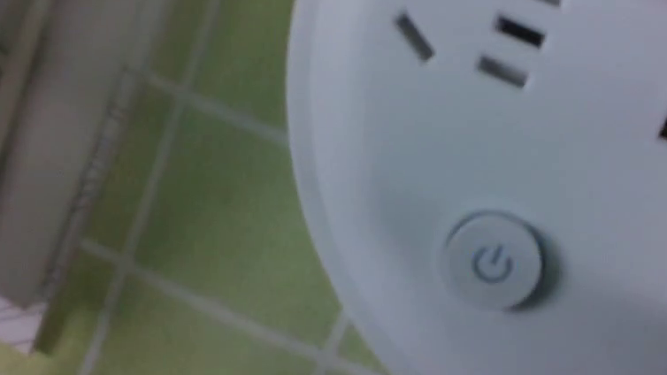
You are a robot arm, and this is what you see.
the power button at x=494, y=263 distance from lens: 119 mm
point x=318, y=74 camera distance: 126 mm
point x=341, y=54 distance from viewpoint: 124 mm
